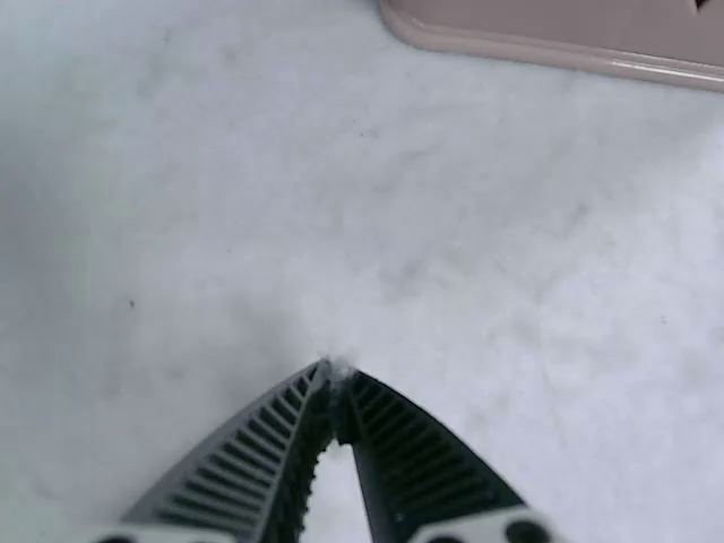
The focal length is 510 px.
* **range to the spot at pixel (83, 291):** 13 cm
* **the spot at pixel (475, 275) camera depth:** 14 cm
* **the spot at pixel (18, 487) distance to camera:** 12 cm
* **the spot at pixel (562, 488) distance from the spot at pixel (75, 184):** 15 cm
